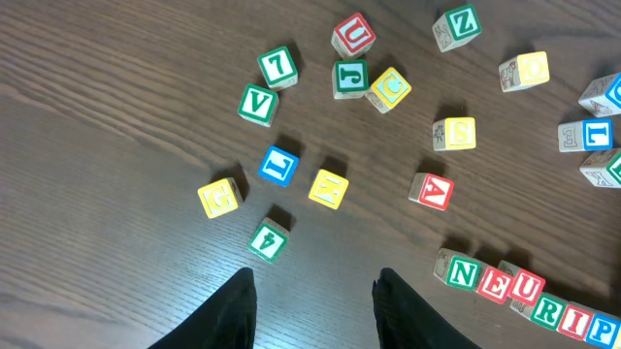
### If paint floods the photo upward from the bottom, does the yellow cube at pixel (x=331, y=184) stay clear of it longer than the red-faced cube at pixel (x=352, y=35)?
no

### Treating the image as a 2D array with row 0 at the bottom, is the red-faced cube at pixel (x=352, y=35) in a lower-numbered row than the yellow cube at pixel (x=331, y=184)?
no

